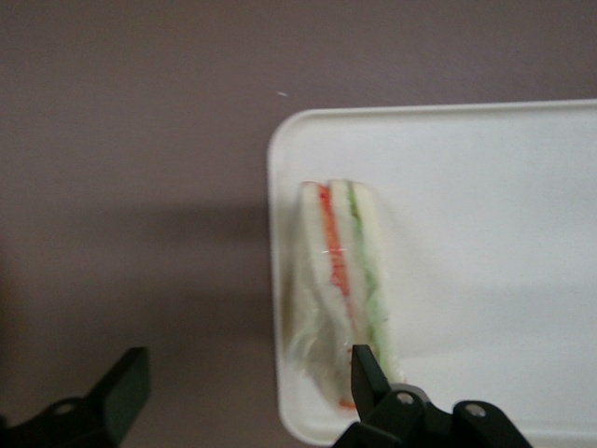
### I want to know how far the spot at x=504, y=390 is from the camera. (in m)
0.292 m

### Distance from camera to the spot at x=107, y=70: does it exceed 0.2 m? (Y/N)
Y

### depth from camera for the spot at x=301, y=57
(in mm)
260 mm

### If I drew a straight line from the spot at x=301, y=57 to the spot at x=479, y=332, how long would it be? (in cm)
25.1 cm

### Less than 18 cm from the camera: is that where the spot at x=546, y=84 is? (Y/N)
N

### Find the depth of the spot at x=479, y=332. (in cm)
28.5 cm

